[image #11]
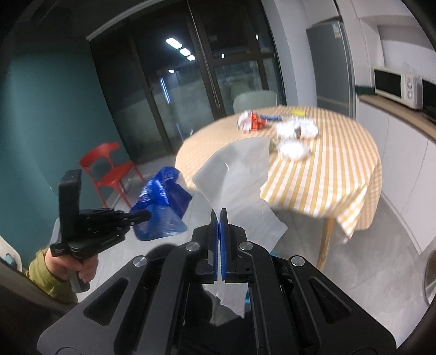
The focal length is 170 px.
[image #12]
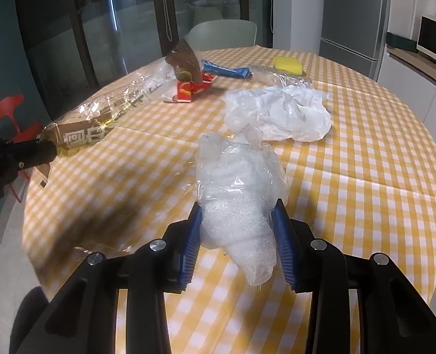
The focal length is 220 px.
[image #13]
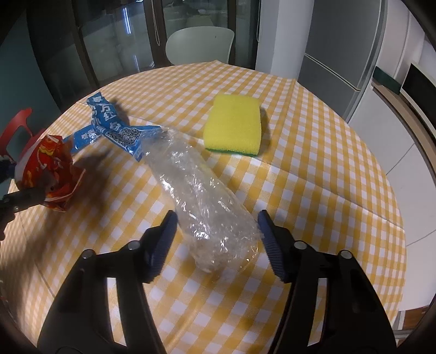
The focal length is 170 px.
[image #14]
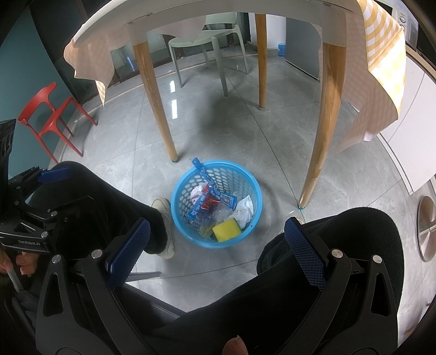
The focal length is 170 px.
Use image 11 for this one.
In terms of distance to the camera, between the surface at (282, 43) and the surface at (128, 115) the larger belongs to the surface at (128, 115).
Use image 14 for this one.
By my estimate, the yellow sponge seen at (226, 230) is 0.56 m from the camera.
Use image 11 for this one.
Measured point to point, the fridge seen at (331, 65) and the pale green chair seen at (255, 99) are 0.83 m apart.
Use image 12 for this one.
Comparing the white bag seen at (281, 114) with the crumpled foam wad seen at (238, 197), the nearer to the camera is the crumpled foam wad.
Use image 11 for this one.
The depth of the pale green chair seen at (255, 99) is 1.41 m.
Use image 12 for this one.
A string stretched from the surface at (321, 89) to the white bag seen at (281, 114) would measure 0.21 m.
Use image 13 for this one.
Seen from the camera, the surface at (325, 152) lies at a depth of 0.18 m.
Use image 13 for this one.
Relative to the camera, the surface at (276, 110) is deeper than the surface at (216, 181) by 0.10 m.
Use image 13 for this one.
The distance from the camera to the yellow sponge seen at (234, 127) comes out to 0.16 m.
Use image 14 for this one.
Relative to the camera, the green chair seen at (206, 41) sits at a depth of 0.78 m.
